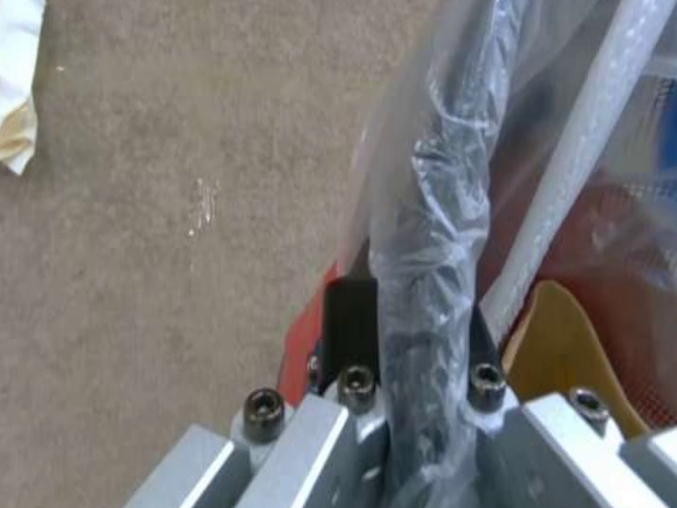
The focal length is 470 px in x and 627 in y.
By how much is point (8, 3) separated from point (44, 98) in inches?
3.03

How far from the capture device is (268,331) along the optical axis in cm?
47.3

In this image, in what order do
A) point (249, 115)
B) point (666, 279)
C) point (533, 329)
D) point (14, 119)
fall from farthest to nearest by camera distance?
1. point (249, 115)
2. point (14, 119)
3. point (533, 329)
4. point (666, 279)

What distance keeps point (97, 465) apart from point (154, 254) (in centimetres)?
15.7

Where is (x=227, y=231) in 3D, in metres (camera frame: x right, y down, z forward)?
(-0.119, -0.018, 0.502)

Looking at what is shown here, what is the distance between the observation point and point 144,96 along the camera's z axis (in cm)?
53.8

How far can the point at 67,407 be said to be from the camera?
15.64 inches

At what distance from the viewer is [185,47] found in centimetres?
58.2

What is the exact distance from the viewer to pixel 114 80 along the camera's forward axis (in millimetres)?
536

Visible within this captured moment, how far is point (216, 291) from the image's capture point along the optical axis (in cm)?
47.3

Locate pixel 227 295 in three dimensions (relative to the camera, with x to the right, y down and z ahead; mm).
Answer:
(-113, 32, 475)

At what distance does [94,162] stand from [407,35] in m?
0.461

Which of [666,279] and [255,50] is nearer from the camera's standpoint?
[666,279]

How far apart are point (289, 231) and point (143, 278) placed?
156 mm

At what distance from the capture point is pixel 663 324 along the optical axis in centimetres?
20.5

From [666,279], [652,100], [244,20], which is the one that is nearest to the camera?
[652,100]

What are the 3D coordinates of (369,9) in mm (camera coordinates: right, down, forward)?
(48, -280, 711)

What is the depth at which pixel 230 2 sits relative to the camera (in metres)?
0.634

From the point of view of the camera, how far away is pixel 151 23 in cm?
58.3

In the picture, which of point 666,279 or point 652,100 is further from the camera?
point 666,279

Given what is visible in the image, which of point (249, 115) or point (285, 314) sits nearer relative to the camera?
point (285, 314)

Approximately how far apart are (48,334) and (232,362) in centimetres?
16.1

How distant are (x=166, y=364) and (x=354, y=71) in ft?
1.276
